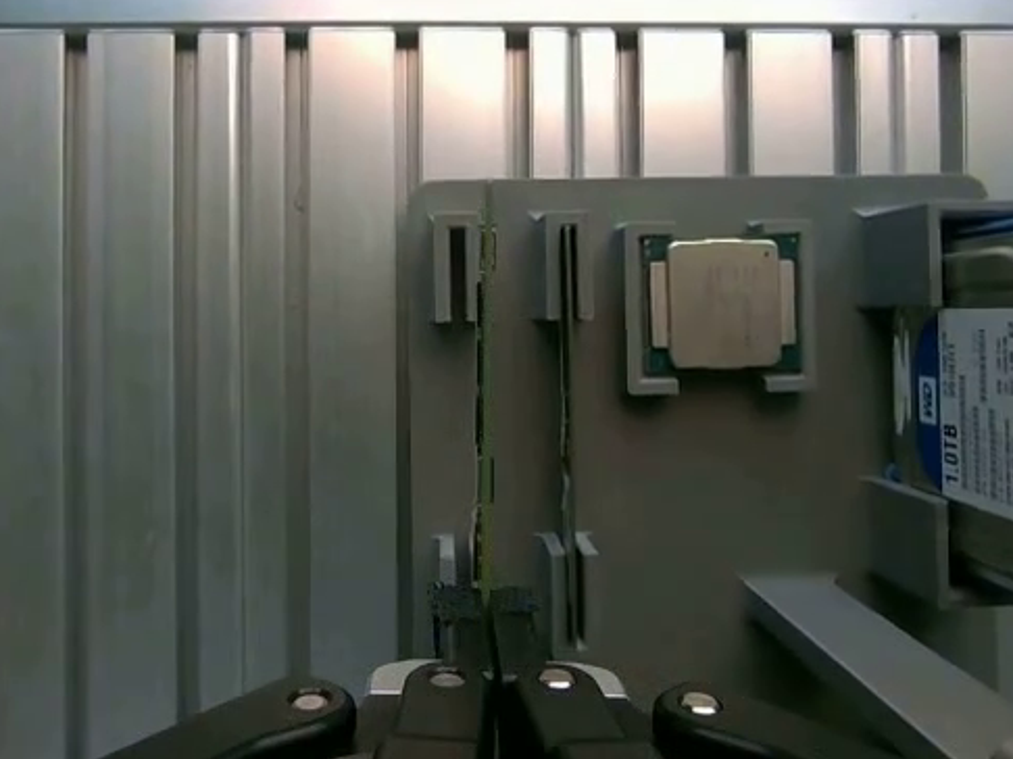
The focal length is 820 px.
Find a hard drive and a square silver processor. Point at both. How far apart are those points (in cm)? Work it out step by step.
Hard drive: pixel (1007, 368), depth: about 22.8 cm
Square silver processor: pixel (724, 284), depth: about 27.5 cm
Difference across the image: about 6.9 cm
Depth difference = 27.5 - 22.8 = 4.7 cm
Straight-line distance = sqrt(difference across the image^2 + depth difference^2) = sqrt(6.9^2 + 4.7^2) = 8.3 cm
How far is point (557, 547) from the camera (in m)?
0.275
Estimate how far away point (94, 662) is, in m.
0.288
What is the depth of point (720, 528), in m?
0.288
